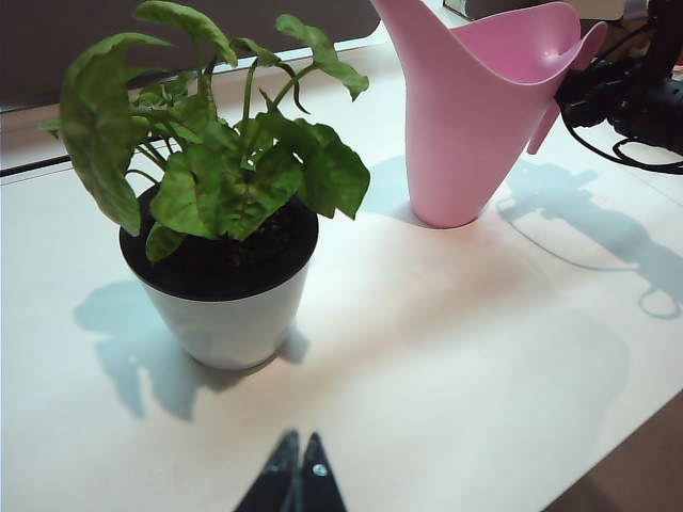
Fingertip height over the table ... 26.8 cm
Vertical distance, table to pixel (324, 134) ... 21.5 cm
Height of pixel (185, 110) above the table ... 21.4 cm
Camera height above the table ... 36.3 cm
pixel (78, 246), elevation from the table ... 0.0 cm
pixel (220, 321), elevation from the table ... 9.6 cm
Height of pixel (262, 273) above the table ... 12.4 cm
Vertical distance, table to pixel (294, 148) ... 20.9 cm
